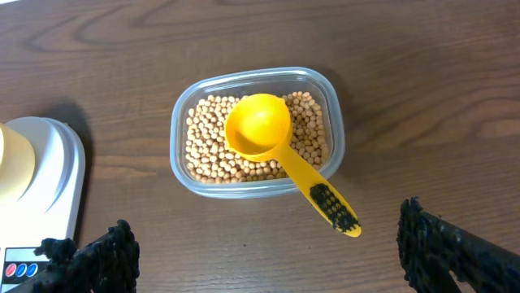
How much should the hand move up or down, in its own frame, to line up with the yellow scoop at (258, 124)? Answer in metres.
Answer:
0.022 metres down
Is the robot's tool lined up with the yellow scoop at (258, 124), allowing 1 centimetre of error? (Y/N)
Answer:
N
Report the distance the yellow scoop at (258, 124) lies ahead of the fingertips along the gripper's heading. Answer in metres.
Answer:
about 0.182 metres
